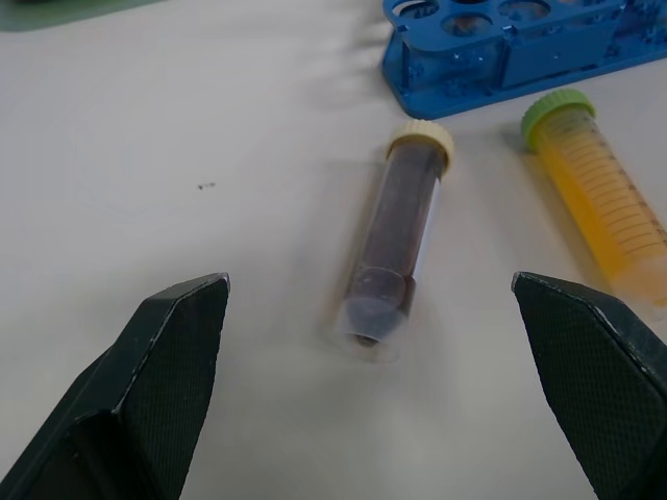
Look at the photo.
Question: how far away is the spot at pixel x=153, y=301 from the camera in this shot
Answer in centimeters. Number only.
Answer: 7.7

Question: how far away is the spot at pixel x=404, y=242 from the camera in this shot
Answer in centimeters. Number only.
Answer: 16.3

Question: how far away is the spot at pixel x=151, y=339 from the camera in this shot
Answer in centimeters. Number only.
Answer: 6.6

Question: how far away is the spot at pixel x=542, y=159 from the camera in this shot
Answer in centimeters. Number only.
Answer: 20.3

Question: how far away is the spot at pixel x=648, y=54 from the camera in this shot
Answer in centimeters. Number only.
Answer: 25.0

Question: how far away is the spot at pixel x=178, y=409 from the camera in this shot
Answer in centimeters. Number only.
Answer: 7.2

